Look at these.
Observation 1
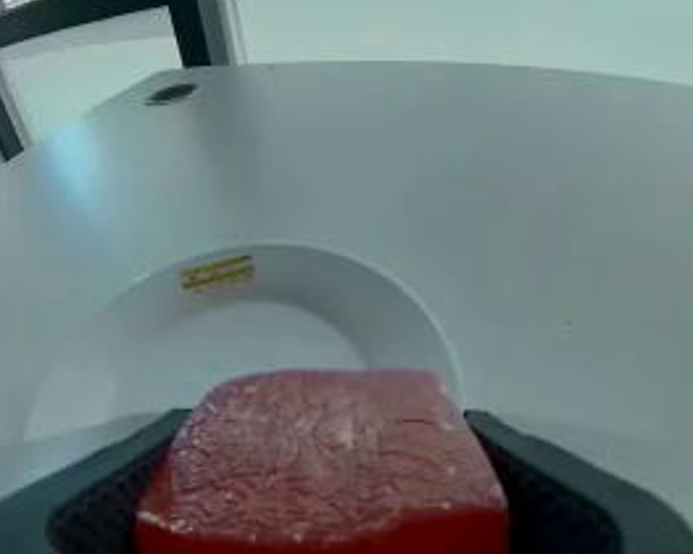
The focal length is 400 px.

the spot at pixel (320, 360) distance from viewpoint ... 15.2cm
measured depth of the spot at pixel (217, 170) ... 26.0cm
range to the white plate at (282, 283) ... 17.3cm
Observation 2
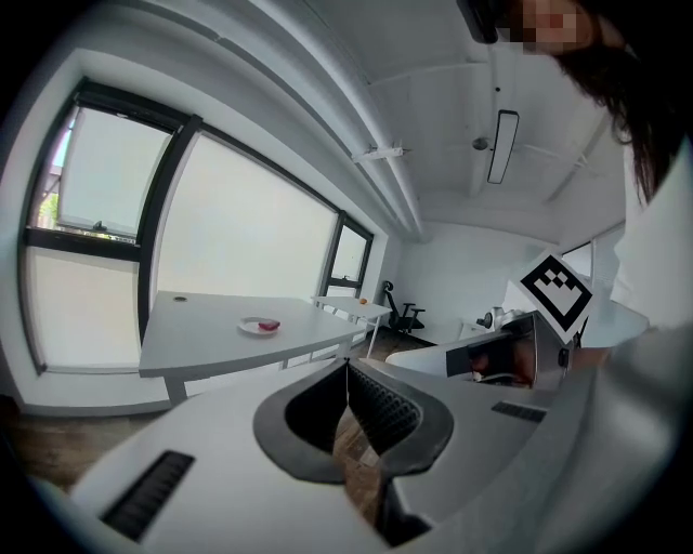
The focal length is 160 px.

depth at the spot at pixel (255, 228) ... 116.0cm
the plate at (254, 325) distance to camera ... 54.6cm
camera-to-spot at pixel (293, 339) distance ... 53.3cm
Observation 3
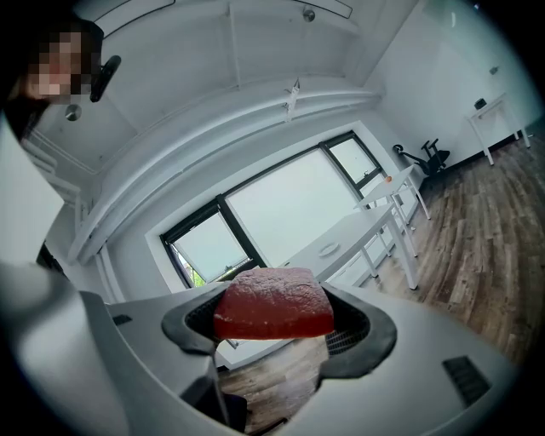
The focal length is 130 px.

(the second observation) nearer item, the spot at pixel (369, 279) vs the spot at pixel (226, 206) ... the spot at pixel (226, 206)
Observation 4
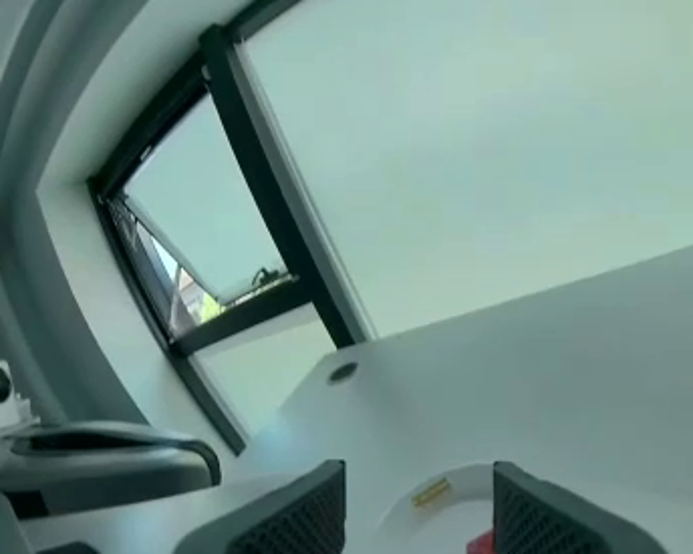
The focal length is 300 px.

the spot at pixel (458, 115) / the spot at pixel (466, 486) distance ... 82.4cm
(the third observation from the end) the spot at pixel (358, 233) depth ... 233.1cm
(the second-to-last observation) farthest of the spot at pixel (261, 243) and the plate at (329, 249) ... the spot at pixel (261, 243)
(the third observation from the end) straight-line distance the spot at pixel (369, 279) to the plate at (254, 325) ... 222.4cm
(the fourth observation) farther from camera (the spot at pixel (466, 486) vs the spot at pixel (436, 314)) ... the spot at pixel (436, 314)
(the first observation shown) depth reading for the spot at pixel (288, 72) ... 41.1cm
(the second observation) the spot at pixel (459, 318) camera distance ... 285.0cm
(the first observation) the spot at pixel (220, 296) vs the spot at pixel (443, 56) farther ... the spot at pixel (443, 56)
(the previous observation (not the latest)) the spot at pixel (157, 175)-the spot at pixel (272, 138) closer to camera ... the spot at pixel (157, 175)
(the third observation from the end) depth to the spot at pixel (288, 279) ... 155.1cm
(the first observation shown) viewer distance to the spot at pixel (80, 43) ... 76.8cm
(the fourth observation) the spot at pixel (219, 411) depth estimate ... 134.4cm
